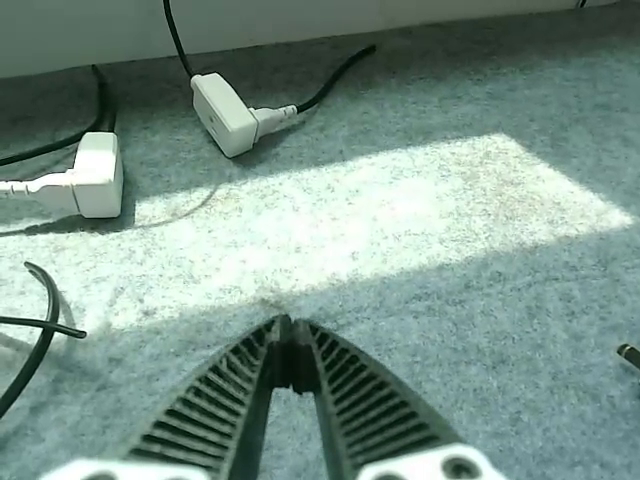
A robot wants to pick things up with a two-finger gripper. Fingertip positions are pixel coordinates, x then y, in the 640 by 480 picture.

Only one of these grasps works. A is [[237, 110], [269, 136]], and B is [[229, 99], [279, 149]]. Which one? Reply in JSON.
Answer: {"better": "B", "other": "finger_hits_object"}

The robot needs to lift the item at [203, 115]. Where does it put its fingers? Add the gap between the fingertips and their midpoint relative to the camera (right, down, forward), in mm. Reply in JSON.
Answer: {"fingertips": [[168, 128], [262, 106]], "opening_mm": 67, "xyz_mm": [-80, -87, 317]}

